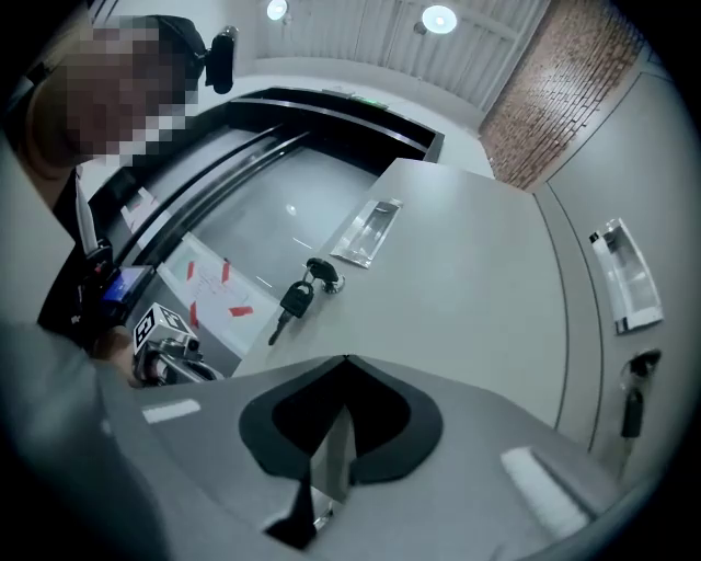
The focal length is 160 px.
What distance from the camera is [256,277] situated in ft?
1.871

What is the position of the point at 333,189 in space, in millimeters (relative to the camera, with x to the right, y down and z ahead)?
(-98, -469, 821)

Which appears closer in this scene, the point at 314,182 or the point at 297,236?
the point at 297,236

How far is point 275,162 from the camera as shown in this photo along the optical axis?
846mm

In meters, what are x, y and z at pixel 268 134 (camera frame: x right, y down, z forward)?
(-0.562, -0.967, 0.846)

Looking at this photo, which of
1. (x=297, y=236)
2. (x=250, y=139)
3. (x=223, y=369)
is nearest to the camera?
(x=223, y=369)

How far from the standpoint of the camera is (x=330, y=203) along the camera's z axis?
773mm

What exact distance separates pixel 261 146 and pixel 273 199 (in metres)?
0.551

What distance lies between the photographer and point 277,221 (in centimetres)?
68.2

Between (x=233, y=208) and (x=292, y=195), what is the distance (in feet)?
0.986

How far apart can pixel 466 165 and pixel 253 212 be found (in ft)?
4.746

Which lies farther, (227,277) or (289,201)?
(289,201)

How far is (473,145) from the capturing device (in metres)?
1.348

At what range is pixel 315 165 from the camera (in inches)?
34.99

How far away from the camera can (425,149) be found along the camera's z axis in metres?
0.803

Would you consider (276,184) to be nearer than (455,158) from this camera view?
Yes

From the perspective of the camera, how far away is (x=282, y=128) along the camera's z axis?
0.896m

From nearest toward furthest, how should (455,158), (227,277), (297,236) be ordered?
(227,277)
(297,236)
(455,158)

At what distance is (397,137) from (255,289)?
43.74 inches

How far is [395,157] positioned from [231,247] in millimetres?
1031

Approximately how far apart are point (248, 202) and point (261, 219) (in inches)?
6.09

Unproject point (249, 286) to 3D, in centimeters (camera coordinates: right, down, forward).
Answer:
(-37.7, 3.6, 55.1)

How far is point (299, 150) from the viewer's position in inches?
36.69
